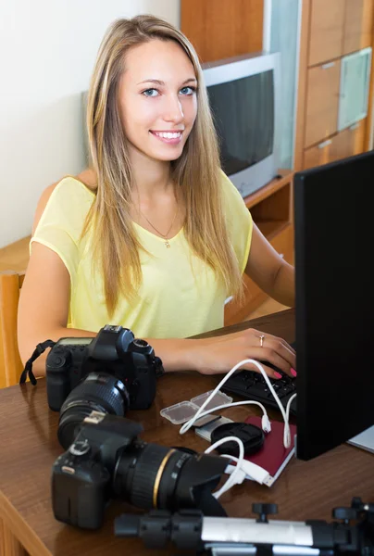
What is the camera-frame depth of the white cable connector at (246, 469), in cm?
99.0
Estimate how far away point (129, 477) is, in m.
0.89
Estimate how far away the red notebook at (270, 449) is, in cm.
104.2
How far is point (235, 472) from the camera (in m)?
0.98
